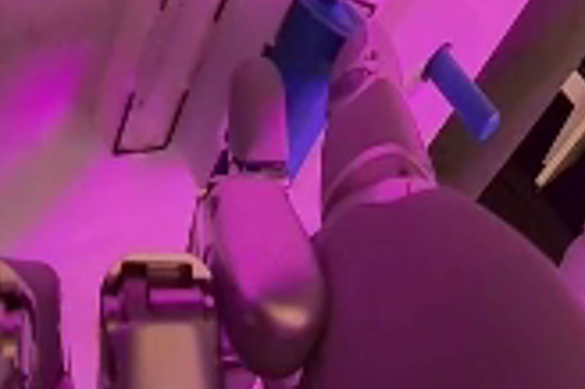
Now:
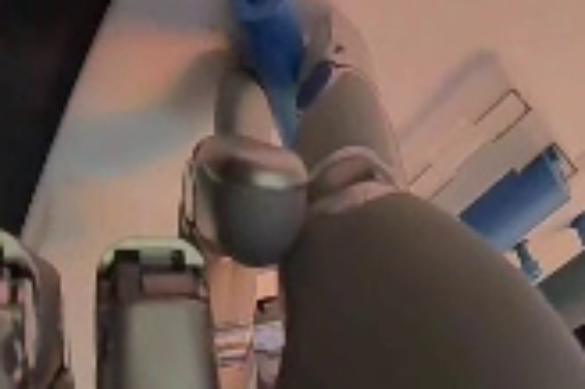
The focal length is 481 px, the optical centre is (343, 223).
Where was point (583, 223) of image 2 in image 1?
[437, 69]
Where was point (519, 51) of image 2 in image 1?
out of view
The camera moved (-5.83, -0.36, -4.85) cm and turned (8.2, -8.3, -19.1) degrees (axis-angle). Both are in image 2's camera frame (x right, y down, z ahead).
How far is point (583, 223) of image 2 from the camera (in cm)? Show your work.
Same point in image 1: (437, 69)
Lens distortion: too large to triangulate
Depth by eye ≈ 28.7 cm
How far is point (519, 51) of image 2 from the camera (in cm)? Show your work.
Same point in image 1: out of view, so can't triangulate
Depth by eye ≈ 16.1 cm
